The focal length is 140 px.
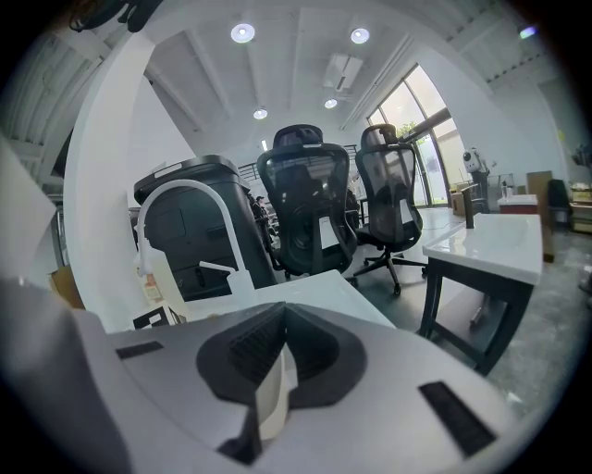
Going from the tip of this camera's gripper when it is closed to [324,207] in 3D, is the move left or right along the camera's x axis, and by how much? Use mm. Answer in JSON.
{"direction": "right", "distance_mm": 175}

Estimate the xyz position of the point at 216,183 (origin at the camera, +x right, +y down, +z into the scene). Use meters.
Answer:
(-0.312, -0.221, 0.531)

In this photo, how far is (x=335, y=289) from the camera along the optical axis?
33.0cm

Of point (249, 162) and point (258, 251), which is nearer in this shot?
point (258, 251)

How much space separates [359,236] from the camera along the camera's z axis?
39.41 inches

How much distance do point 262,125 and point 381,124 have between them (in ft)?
17.156

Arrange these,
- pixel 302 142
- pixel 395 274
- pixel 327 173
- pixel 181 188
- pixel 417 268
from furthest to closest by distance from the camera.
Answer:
1. pixel 417 268
2. pixel 395 274
3. pixel 327 173
4. pixel 302 142
5. pixel 181 188

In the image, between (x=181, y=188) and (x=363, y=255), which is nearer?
(x=181, y=188)

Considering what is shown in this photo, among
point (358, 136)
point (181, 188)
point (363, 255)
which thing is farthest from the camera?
point (358, 136)

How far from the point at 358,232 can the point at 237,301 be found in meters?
0.967

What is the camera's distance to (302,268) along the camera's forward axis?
706mm

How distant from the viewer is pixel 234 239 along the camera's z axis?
303 mm

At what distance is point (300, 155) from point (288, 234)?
0.398 metres

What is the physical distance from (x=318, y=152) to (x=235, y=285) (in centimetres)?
66.8

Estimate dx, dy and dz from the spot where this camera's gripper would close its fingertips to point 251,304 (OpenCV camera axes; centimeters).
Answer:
(-8.7, 10.8, 20.1)

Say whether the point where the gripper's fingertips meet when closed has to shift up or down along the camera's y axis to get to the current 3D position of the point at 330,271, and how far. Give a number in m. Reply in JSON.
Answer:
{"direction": "down", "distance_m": 0.053}

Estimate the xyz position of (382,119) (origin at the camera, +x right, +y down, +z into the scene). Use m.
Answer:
(3.343, -4.248, 3.683)

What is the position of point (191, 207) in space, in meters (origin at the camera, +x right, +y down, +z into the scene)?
(-0.401, -0.115, 0.495)

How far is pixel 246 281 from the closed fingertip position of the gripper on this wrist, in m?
0.234

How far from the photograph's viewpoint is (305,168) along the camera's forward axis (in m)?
0.635

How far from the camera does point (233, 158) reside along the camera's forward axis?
477.3 cm

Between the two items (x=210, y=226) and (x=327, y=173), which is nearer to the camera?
(x=210, y=226)

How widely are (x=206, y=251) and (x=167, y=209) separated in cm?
24.7

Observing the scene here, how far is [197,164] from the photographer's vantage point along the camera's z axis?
1.467 ft

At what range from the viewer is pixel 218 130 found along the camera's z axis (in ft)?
13.440

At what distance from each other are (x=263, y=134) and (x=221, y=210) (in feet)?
18.769

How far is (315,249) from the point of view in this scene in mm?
684
